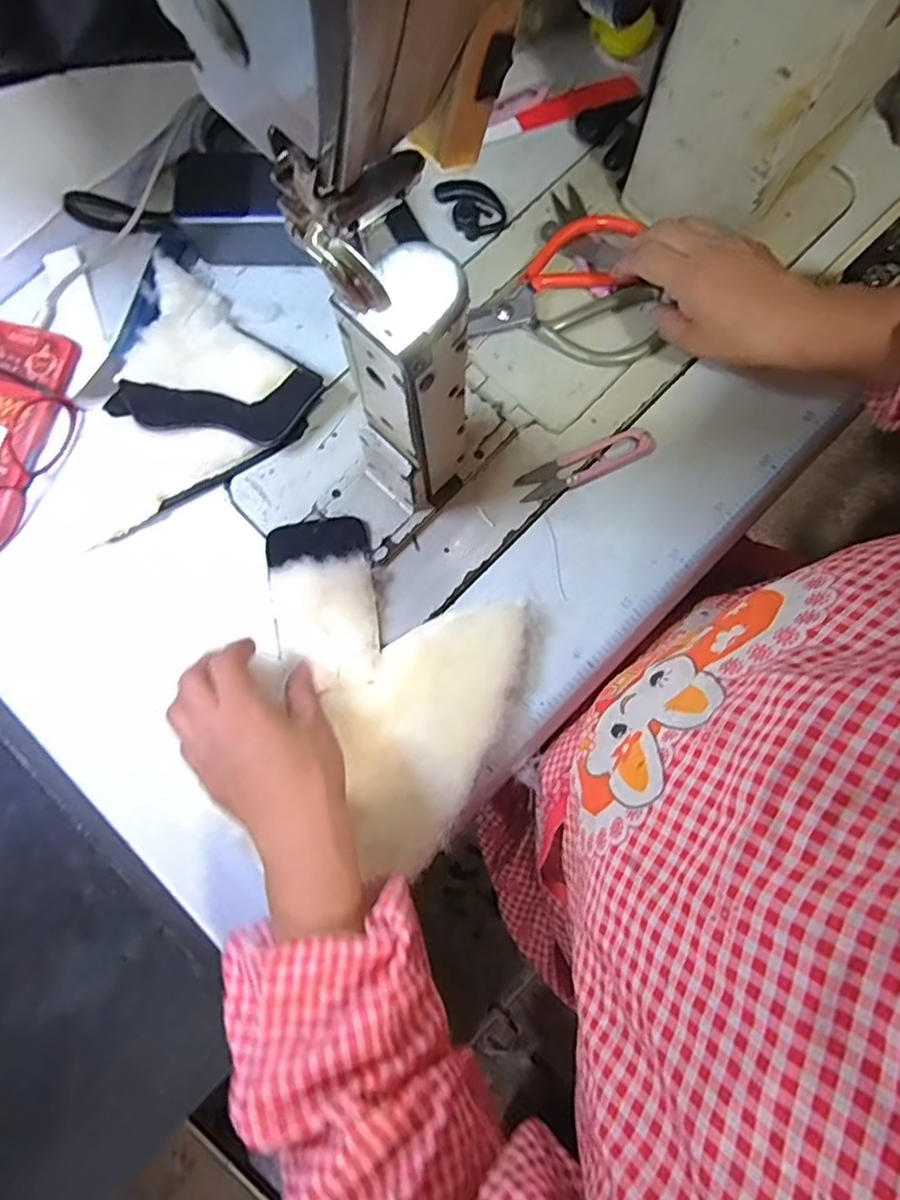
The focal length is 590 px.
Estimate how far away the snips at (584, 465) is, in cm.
41.7
